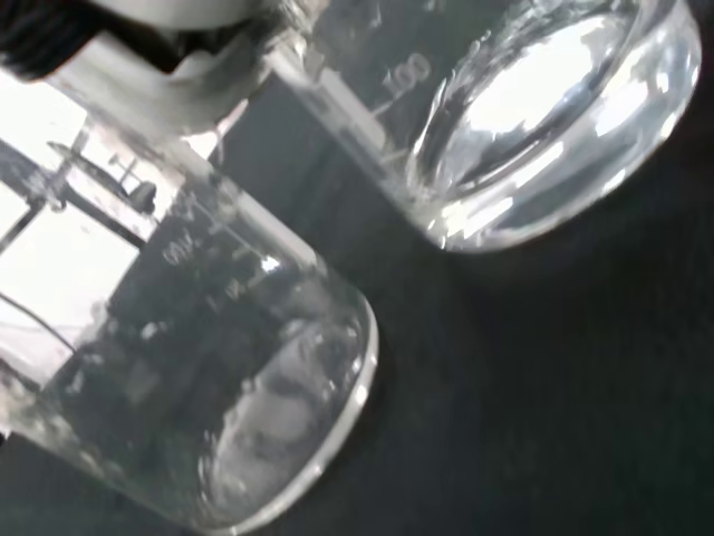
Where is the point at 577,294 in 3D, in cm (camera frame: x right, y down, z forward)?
(3.5, 0.4, 11.1)

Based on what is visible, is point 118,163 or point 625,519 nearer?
point 625,519

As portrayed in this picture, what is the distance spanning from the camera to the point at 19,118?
0.109 meters

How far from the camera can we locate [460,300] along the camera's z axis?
134mm

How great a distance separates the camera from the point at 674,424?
0.083m

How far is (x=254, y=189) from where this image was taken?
1.084ft

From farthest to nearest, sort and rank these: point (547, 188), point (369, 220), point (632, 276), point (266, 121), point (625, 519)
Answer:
point (266, 121)
point (369, 220)
point (547, 188)
point (632, 276)
point (625, 519)

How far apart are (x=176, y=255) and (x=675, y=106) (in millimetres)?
93

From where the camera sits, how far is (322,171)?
0.867 feet

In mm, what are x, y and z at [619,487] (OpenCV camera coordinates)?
(31, 27, 83)

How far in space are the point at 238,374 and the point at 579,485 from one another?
2.62 inches

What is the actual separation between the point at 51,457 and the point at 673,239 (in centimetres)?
27.0

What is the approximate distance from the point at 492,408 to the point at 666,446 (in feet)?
0.100

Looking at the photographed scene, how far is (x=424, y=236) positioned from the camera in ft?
0.536

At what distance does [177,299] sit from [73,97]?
0.126ft

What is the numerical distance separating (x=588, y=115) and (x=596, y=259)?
3.0 centimetres

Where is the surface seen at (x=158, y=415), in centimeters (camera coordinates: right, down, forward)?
(-3.7, 2.7, 12.6)

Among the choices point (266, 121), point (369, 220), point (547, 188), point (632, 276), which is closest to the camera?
point (632, 276)

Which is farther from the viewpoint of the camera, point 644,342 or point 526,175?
point 526,175

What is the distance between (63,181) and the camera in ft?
0.375

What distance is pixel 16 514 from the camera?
10.72 inches

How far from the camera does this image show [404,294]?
15.3 cm

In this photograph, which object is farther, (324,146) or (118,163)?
(324,146)
